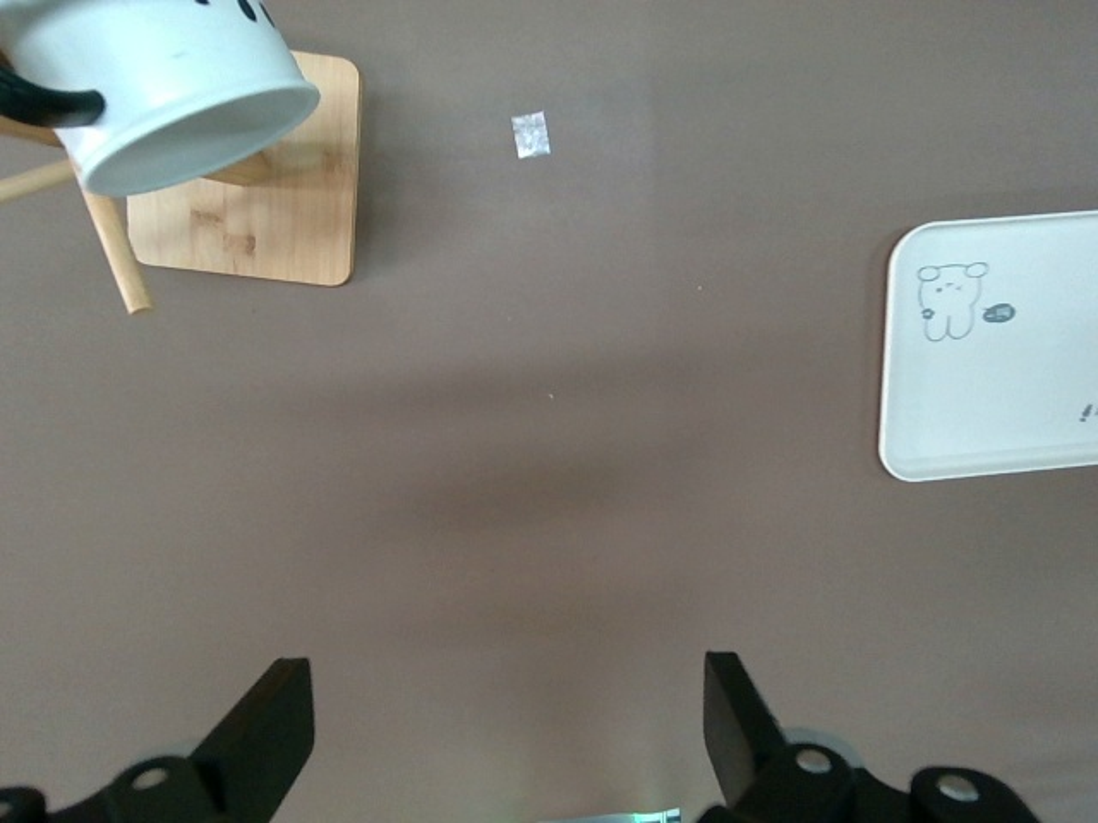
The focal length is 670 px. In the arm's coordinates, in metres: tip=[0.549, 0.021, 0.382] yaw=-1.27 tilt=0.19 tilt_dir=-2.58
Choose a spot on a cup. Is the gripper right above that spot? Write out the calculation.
Cup: at (158, 93)
Spot straight below the gripper: (516, 366)
Offset right in the picture ≈ -0.111 m
Offset up in the picture ≈ 0.152 m
Picture right, in the arm's axes = (cos(yaw), sin(yaw)) = (cos(-1.27), sin(-1.27)) = (0.296, -0.955)
Picture up, in the arm's axes = (-sin(yaw), cos(yaw)) = (0.955, 0.296)
Move = offset right × picture right + offset up × picture up = -0.111 × (0.296, -0.955) + 0.152 × (0.955, 0.296) = (0.112, 0.151) m
Goal = tip + move = (0.549, 0.021) + (0.112, 0.151) = (0.661, 0.172) m
Distance to move = √(0.112² + 0.151²) = 0.188 m
Lined up (within 0.02 m)? 0.188 ≥ 0.02, so no
